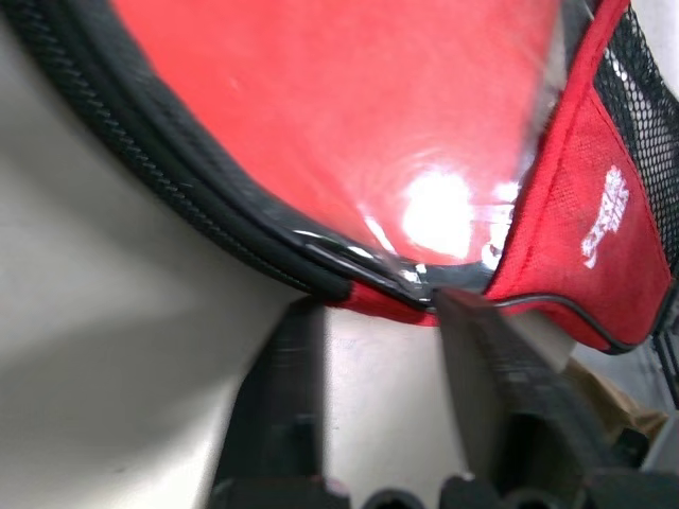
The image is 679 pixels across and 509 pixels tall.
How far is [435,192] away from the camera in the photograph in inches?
4.64

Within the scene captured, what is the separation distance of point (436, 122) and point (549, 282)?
7.4 centimetres

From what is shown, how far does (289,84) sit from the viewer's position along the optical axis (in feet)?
0.30

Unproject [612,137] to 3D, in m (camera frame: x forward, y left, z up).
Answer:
(0.182, -0.120, 0.053)

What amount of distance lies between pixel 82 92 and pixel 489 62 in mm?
117

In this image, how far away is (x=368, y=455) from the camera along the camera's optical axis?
12.8 cm

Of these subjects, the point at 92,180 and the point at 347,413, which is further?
the point at 347,413

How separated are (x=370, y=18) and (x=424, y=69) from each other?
0.02 meters

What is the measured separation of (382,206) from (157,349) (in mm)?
64

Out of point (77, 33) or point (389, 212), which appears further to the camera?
point (389, 212)

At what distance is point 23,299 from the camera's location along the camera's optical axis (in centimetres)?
7.9

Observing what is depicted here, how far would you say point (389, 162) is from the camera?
0.11m

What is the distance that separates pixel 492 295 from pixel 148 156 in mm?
105

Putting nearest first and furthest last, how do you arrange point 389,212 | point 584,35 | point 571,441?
point 571,441 < point 389,212 < point 584,35

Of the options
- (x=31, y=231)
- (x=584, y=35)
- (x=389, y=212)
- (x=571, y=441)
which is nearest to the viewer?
(x=571, y=441)

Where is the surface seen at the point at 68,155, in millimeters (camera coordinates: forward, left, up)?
(83, 55, 20)

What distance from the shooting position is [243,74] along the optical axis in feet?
0.28

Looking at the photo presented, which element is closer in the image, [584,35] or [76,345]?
[76,345]

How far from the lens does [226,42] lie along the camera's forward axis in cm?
8.4

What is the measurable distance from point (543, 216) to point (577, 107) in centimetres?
5.2

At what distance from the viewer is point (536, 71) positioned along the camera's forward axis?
14.9 cm

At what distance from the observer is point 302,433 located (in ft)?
0.20

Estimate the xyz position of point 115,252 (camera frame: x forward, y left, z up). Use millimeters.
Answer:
(87, 47, 1)
